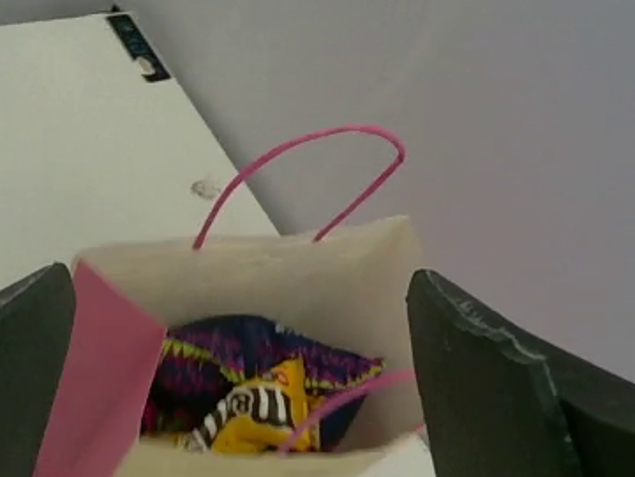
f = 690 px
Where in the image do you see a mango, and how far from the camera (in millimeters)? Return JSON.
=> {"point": null, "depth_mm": null}
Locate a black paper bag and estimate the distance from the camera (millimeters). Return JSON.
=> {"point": null, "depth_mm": null}
